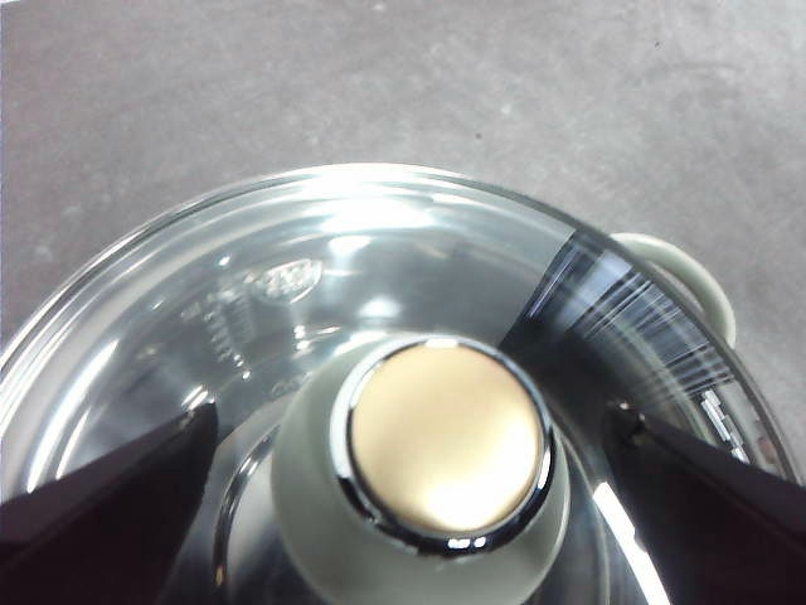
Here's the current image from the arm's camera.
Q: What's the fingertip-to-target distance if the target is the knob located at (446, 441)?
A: 0.019 m.
